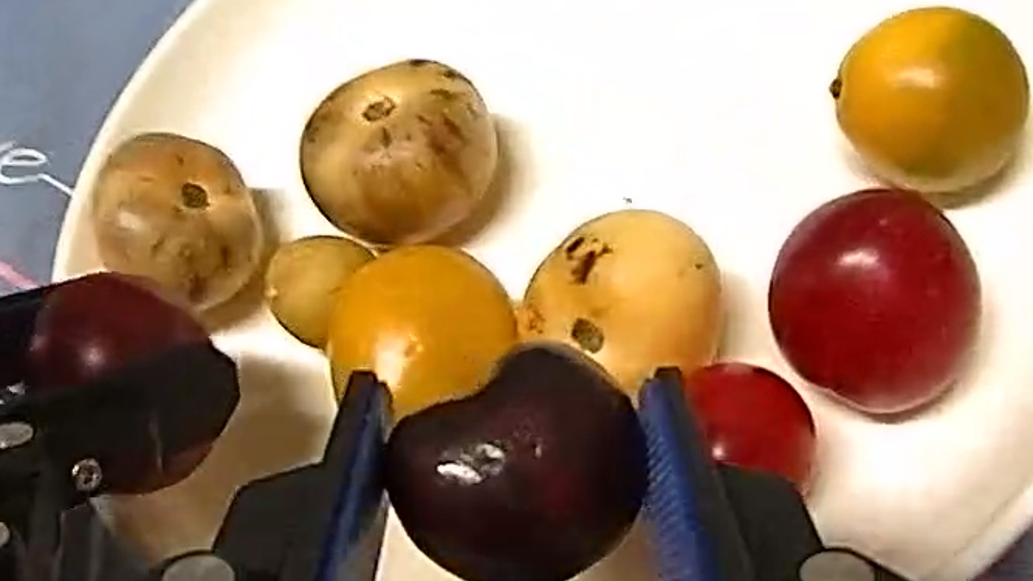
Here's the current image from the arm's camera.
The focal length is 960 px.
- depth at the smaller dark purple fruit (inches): 4
